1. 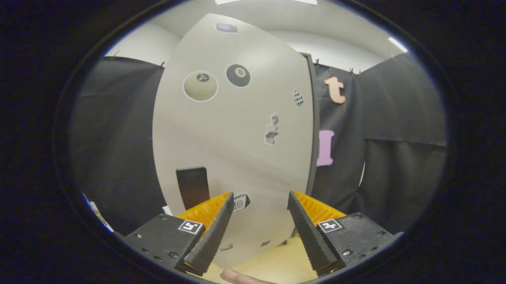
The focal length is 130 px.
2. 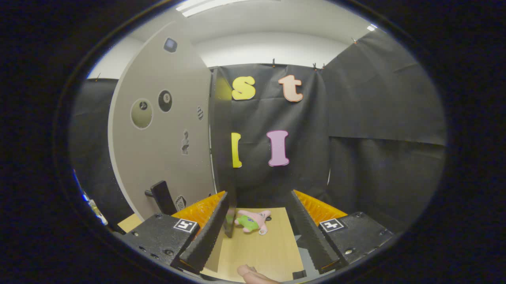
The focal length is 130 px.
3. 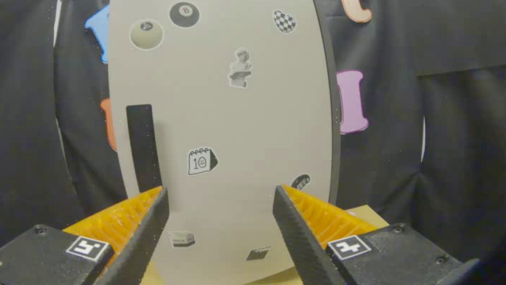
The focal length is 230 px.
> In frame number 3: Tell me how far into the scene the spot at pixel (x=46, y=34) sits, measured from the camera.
67.4 cm.
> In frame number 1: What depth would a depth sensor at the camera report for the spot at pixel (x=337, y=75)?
76.2 cm.
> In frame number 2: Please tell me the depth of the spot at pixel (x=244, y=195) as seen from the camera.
103.3 cm.
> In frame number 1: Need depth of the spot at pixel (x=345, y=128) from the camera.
83.0 cm.
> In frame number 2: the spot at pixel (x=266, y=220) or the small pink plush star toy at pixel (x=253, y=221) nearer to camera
The small pink plush star toy at pixel (x=253, y=221).
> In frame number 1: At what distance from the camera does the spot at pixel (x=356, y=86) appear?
75.2 cm.
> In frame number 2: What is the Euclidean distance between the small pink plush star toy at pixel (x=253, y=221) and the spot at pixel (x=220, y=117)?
62.4 cm.
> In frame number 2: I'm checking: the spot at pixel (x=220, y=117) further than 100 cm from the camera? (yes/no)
No.
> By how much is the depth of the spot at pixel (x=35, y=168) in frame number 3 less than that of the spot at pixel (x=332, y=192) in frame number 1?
20.7 cm.
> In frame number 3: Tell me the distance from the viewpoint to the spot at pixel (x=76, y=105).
84.8 cm.
